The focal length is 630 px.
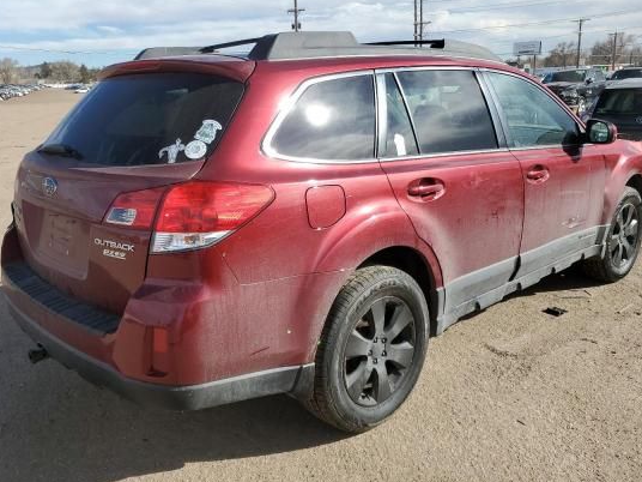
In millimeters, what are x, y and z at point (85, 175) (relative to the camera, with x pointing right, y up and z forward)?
(-1013, 281, 2723)

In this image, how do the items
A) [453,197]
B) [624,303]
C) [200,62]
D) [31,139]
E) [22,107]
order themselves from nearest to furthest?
1. [200,62]
2. [453,197]
3. [624,303]
4. [31,139]
5. [22,107]

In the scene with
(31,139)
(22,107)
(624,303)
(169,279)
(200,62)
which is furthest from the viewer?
(22,107)

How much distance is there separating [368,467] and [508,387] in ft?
3.53

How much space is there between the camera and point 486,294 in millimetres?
3799

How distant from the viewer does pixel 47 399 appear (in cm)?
344

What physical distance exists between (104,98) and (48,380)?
1.67 m

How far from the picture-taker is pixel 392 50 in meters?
3.49

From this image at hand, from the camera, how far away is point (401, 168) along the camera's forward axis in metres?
3.11

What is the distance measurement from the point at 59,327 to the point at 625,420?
2740 millimetres

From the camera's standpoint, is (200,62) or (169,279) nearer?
(169,279)

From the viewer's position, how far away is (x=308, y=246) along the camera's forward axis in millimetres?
2644

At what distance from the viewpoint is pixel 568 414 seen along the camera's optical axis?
10.6 feet

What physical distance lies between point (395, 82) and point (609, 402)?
79.1 inches

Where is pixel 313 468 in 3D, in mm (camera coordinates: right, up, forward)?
(-35, -1018, 2851)

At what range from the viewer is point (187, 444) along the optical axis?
305 cm

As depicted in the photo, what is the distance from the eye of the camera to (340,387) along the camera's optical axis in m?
2.89

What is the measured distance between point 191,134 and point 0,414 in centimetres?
188

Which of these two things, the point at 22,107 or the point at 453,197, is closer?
the point at 453,197

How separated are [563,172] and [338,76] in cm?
200

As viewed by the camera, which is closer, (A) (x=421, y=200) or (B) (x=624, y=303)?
(A) (x=421, y=200)

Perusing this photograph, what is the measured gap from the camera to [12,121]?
99.2 ft

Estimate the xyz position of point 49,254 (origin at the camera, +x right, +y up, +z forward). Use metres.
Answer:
(-1.28, -0.06, 2.99)
